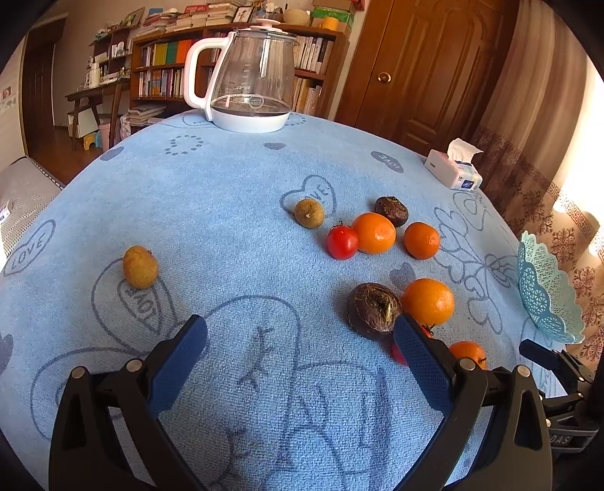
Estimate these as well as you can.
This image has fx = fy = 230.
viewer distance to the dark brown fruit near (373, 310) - 0.14 metres
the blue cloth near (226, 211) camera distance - 0.20 metres
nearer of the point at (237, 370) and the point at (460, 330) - The point at (237, 370)
